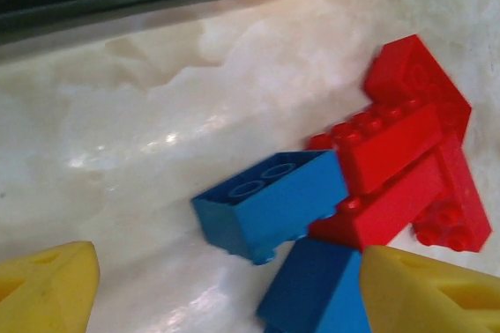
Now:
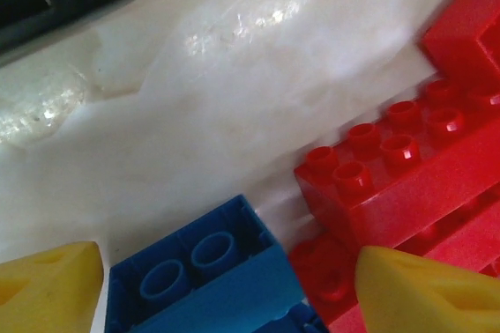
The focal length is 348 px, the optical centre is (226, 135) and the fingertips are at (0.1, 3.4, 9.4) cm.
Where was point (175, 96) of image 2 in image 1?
[242, 73]
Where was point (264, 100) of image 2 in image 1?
[291, 89]
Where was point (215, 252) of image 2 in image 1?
[280, 171]
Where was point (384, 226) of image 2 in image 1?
[368, 168]
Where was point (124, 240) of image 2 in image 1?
[203, 175]
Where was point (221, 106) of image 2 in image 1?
[268, 86]
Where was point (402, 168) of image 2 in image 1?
[374, 133]
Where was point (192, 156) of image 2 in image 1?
[250, 118]
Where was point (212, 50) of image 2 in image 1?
[265, 49]
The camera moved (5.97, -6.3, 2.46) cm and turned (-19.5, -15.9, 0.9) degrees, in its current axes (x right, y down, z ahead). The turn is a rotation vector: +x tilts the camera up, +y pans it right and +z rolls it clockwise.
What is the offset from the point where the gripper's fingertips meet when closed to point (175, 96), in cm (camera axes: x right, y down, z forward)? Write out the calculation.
Same point in image 1: (242, 73)
Lens distortion: small
Without the rotation = (242, 73) rotated by (19.5, 15.9, -0.9) degrees = (351, -73)
Shift in x = 351 − 175 = 176 px
Pixels from centre = 351 − 226 = 125 px
Depth = (focal length × move right − pixels from centre × move ahead) / shift = (348 × 5.97 − 125 × 2.46) / 176 = (2077.56 − 307.5) / 176 = 1770.06 / 176 = 10.1 cm
Right of the camera = (x − centre x) × depth / focal length = (175 − 226) × 10.1 / 348 = -1.5 cm
Down from the camera = (y − centre y) × depth / focal length = (96 − 135) × 10.1 / 348 = -1.1 cm
Offset = (right, down, depth) − fingertips = (-1.5, -1.1, 10.1) − (0.1, 3.4, 9.4) = (-1.6, -4.5, 0.7) cm
Between the fingers? no
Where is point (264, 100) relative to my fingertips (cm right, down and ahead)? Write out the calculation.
Same point in image 1: (291, 89)
Lens distortion: small
Without the rotation = (291, 89) rotated by (19.5, 15.9, -0.9) degrees = (414, -58)
Shift in y = -58 − 100 = -158 px
Pixels from centre = -58 − 135 = -193 px
Depth = (focal length × move down − pixels from centre × move ahead) / shift = (348 × (-6.3) − (-193) × 2.46) / (-158) = (-2192.4 − (-474.78)) / (-158) = -1717.62 / (-158) = 10.9 cm
Right of the camera = (x − centre x) × depth / focal length = (264 − 226) × 10.9 / 348 = 1.2 cm
Down from the camera = (y − centre y) × depth / focal length = (100 − 135) × 10.9 / 348 = -1.1 cm
Offset = (right, down, depth) − fingertips = (1.2, -1.1, 10.9) − (0.1, 3.4, 9.4) = (1.1, -4.5, 1.5) cm
Between the fingers? no
